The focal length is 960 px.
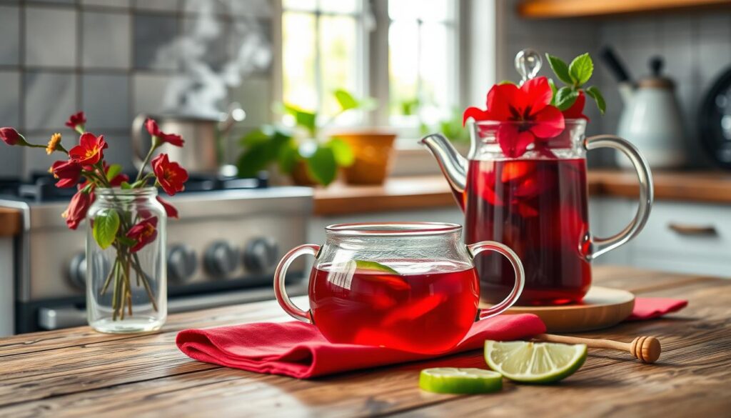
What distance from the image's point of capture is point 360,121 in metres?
3.23

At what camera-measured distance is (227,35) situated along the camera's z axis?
106 inches

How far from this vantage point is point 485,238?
1083 mm

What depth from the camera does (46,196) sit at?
189 cm

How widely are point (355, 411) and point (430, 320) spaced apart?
5.3 inches

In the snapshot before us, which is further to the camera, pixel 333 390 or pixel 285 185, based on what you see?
pixel 285 185

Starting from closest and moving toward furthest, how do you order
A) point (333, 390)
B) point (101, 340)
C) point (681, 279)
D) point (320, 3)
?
point (333, 390)
point (101, 340)
point (681, 279)
point (320, 3)

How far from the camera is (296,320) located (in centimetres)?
109

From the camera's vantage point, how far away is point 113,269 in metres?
1.04

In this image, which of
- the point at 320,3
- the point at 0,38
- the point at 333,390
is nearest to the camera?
the point at 333,390

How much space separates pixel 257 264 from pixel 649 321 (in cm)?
115

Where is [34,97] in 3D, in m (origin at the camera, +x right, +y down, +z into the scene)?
(-0.82, -0.28, 2.39)

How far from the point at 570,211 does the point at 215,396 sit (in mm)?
485

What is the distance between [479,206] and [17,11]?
166cm

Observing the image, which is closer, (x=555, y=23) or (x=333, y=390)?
(x=333, y=390)

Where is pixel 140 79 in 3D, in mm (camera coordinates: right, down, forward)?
(-596, -343, 2559)

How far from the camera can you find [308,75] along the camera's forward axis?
3062mm

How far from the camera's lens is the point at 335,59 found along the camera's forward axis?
3146 mm

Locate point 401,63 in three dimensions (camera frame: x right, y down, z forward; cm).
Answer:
(12, -50, 330)

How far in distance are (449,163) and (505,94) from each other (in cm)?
17

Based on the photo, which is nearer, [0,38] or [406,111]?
[0,38]

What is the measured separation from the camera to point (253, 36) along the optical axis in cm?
276

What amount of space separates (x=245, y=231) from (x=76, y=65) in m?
0.71
